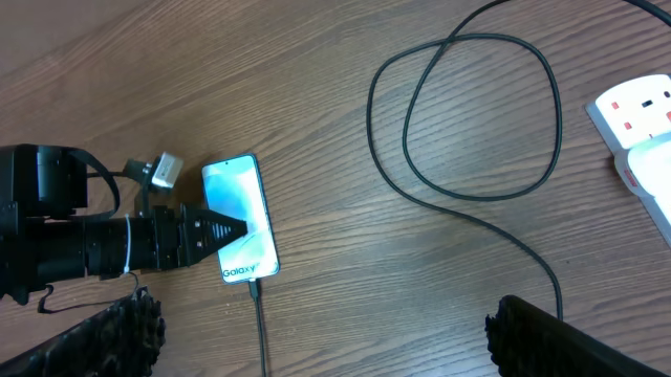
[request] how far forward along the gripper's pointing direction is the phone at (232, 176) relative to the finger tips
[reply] About 341mm.
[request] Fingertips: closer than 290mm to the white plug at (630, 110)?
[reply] No.
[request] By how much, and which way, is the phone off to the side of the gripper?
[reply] Left by 134mm.
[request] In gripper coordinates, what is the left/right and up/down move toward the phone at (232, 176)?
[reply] Left by 134mm; down by 102mm.
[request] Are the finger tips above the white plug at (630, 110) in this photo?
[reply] No.
